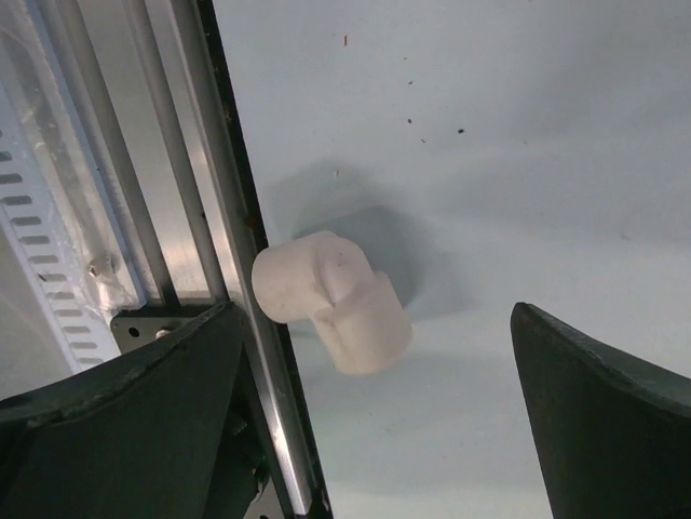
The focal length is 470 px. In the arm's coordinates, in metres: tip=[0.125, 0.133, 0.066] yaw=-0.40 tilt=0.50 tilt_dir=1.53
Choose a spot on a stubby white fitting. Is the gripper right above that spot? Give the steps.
Stubby white fitting: at (317, 283)
Spot straight below the gripper: (400, 243)
Offset right in the image ≈ -0.028 m
Offset up in the image ≈ -0.006 m
Image right, in the arm's axes = (cos(yaw), sin(yaw)) = (cos(-0.40), sin(-0.40)) = (0.921, -0.389)
Image up, in the arm's axes = (-sin(yaw), cos(yaw)) = (0.389, 0.921)
Move = offset right * image right + offset up * image up = -0.028 * (0.921, -0.389) + (-0.006) * (0.389, 0.921) = (-0.028, 0.005) m
Target = tip + move = (0.125, 0.133) + (-0.028, 0.005) = (0.097, 0.138) m
Distance to move = sqrt((-0.028)^2 + 0.005^2) = 0.028 m
Lined up (within 0.02 m)? 0.028 >= 0.02, so no
